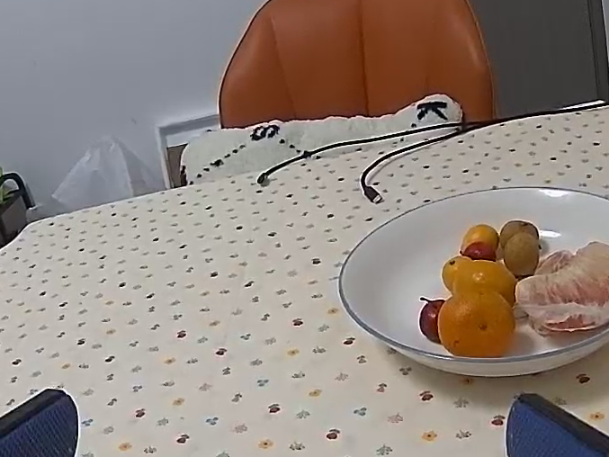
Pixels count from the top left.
Which side of the photo is the orange at (477, 322) on, right or left?

right

Of right or left, which half of the picture contains the orange at (477, 322)?

right

